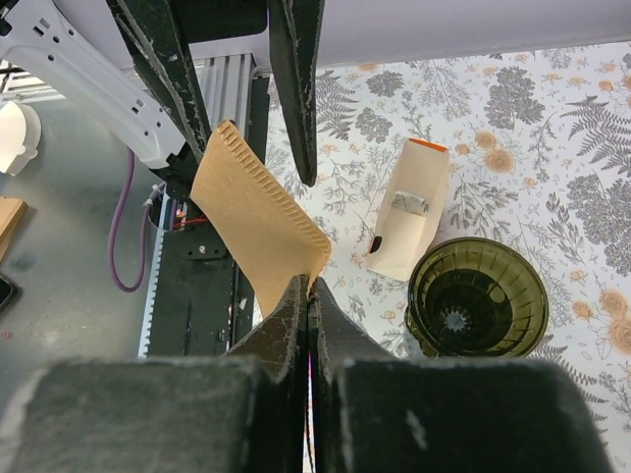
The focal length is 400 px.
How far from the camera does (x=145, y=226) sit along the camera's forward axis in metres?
0.62

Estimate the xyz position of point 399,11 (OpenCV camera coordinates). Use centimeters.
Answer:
(14.1, -37.9, 67.2)

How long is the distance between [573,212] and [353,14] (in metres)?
0.47

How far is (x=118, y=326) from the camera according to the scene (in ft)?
1.84

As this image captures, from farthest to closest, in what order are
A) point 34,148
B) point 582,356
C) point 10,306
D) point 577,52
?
point 34,148, point 577,52, point 10,306, point 582,356

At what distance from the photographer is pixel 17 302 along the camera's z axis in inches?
23.53

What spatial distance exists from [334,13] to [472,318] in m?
0.56

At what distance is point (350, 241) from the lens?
0.57 metres

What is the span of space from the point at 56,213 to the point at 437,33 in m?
0.73

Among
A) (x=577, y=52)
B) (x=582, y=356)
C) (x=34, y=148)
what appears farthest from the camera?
(x=34, y=148)

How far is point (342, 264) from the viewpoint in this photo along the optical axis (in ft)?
1.83

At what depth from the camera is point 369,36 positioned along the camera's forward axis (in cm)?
71.2

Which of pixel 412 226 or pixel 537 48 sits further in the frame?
pixel 537 48

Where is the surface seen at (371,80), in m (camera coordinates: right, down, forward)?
(0.096, -0.269, 0.688)

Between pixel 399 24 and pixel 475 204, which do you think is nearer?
pixel 475 204

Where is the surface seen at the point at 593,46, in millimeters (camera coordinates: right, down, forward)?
(460, -314, 658)

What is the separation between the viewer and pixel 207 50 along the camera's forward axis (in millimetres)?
746

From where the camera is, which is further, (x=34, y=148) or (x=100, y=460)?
(x=34, y=148)

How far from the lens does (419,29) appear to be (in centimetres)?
70.2

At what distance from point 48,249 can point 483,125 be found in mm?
716

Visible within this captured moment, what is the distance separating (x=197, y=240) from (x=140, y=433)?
58.2 centimetres

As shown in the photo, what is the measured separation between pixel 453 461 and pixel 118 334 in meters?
0.61

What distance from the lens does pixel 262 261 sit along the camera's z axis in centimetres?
16.5
